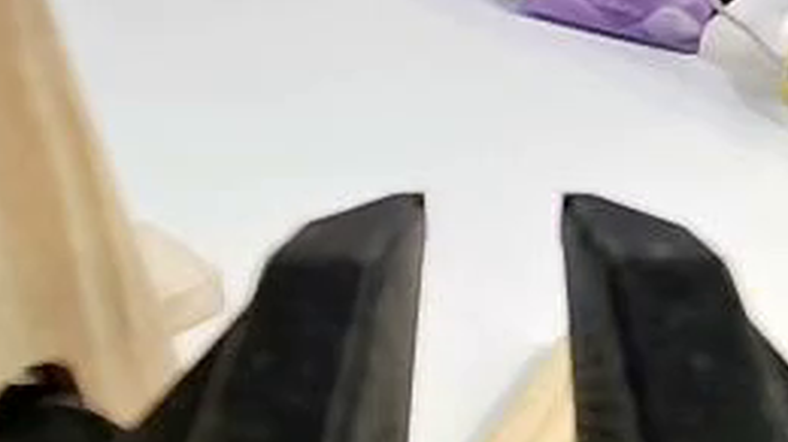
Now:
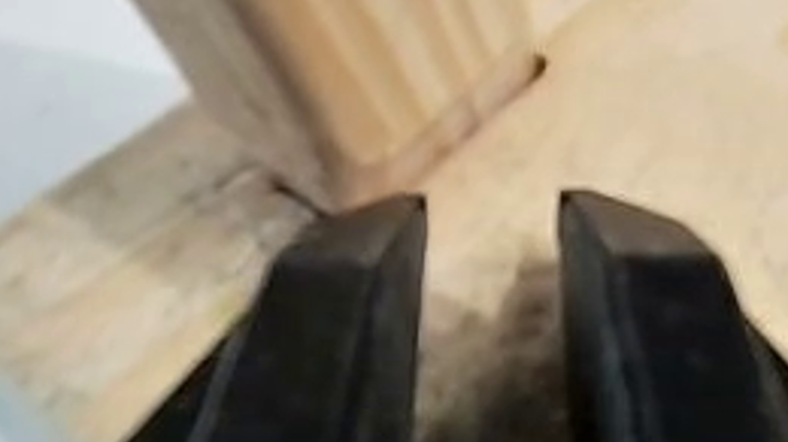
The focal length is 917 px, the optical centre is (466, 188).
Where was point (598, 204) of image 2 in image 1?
on the gripper
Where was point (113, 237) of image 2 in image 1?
out of view
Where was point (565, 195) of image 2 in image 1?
on the gripper
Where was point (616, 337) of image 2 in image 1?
on the gripper
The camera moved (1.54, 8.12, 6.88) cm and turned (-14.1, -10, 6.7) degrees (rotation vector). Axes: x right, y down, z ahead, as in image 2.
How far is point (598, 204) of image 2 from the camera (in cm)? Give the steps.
In image 1: it moves with the camera, so can't triangulate
Estimated depth ≈ 9.4 cm
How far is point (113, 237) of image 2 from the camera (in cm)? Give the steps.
In image 1: out of view, so can't triangulate
Estimated depth ≈ 11.2 cm
